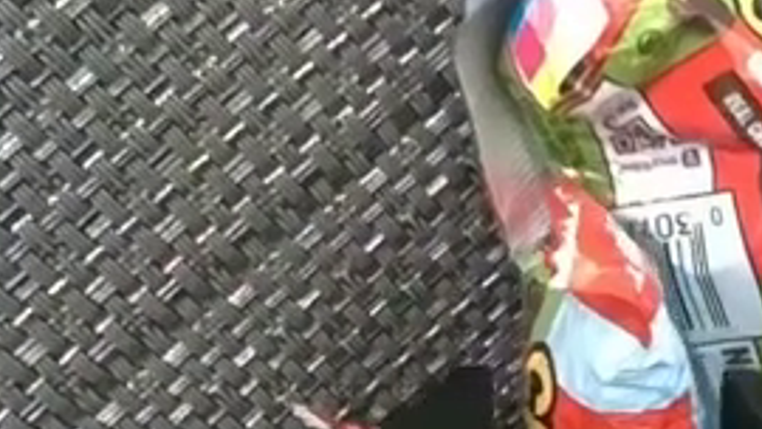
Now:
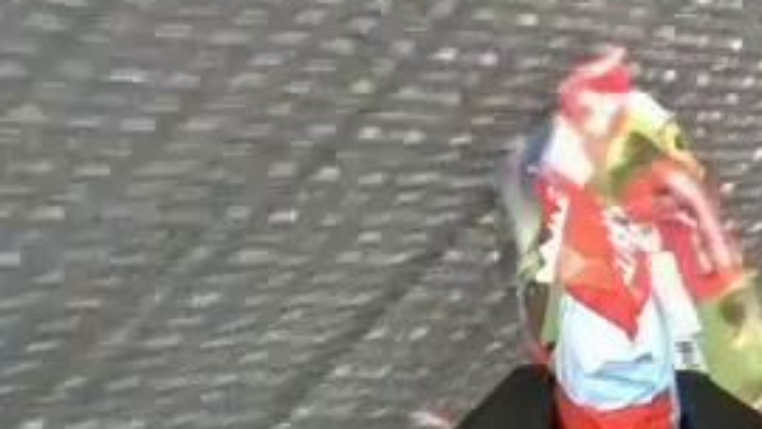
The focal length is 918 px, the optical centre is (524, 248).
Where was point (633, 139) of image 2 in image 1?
out of view
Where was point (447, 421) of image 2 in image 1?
out of view
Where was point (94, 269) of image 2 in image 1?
out of view
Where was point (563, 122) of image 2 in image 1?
out of view
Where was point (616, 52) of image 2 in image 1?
out of view
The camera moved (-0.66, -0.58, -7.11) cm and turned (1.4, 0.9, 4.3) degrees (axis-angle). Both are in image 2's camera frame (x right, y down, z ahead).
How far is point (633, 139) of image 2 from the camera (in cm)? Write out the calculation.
In image 1: out of view, so can't triangulate
Depth ~ 16.7 cm
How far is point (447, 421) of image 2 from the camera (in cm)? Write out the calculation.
In image 1: out of view, so can't triangulate
Depth ~ 19.1 cm
